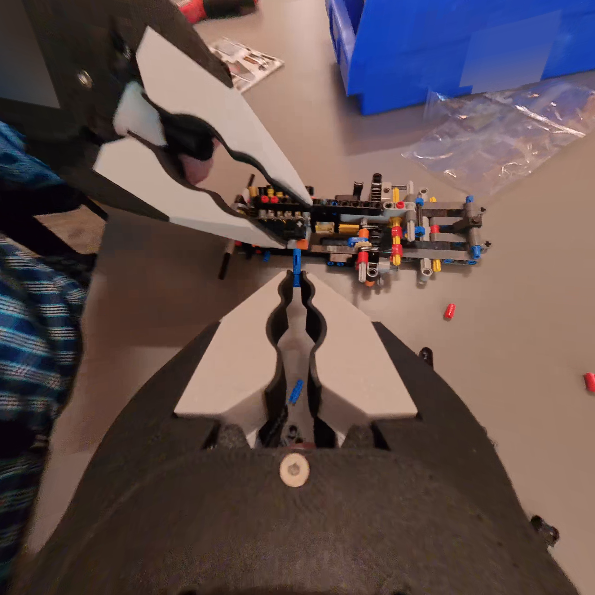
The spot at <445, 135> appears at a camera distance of 24.8 centimetres.
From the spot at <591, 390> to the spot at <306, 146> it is 30.4 centimetres.
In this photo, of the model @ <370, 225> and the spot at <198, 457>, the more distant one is the model @ <370, 225>.
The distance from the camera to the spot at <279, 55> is 35.8 centimetres.
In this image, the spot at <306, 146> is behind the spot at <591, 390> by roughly 12.6 centimetres.
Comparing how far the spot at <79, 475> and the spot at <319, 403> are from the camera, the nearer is the spot at <319, 403>.
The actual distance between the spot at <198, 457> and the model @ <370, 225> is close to 18.2 centimetres.
